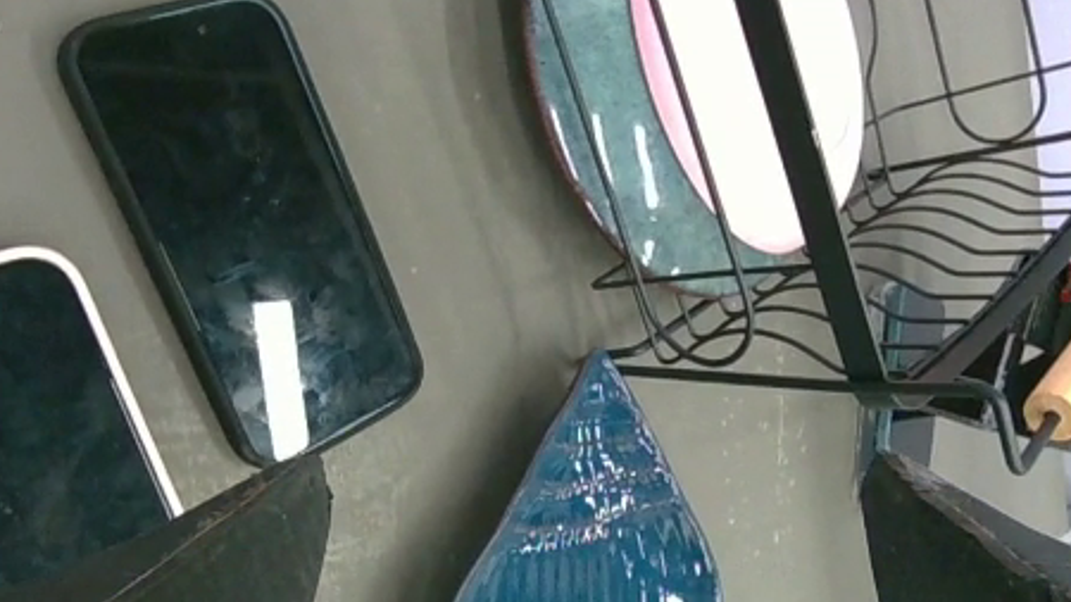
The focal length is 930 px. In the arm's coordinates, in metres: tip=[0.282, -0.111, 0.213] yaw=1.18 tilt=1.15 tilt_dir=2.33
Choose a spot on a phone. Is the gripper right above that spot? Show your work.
Phone: at (196, 98)
Spot straight below the gripper: (172, 472)
Gap right in the image ≈ -0.003 m
Gap up in the image ≈ 0.119 m
Image right, in the arm's axes = (cos(yaw), sin(yaw)) = (cos(1.18), sin(1.18)) = (0.381, 0.925)
Image up, in the arm's axes = (-sin(yaw), cos(yaw)) = (-0.925, 0.381)
Move = gap right × image right + gap up × image up = -0.003 × (0.381, 0.925) + 0.119 × (-0.925, 0.381) = (-0.111, 0.043) m
New position = tip + move = (0.282, -0.111) + (-0.111, 0.043) = (0.171, -0.068) m
Length of the move = √((-0.111)² + 0.043²) = 0.119 m
Lined up (within 0.02 m)? 0.119 ≥ 0.02, so no
